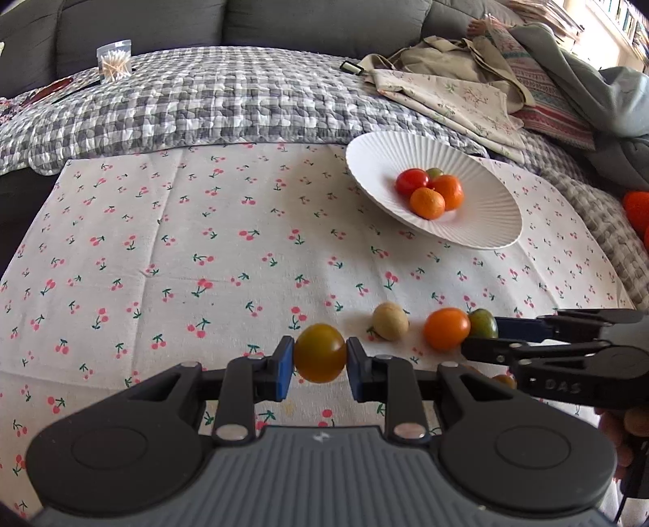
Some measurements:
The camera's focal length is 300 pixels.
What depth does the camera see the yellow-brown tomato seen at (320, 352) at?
It's roughly 136 mm from the lens.
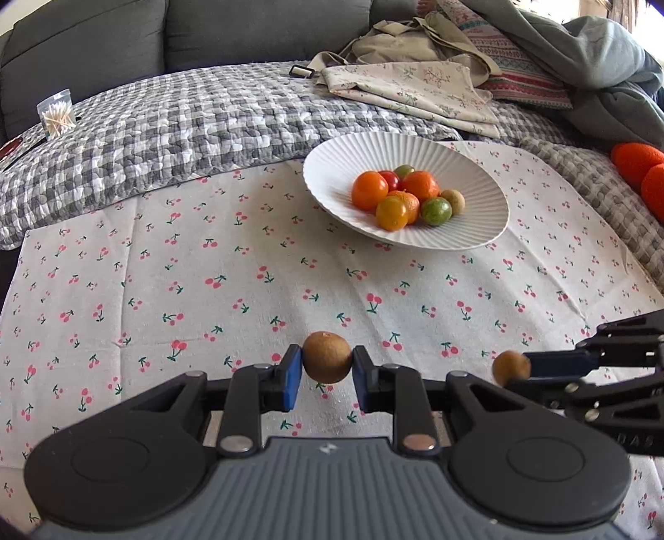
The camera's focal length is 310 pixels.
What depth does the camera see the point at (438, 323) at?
It's roughly 232 mm from the lens.
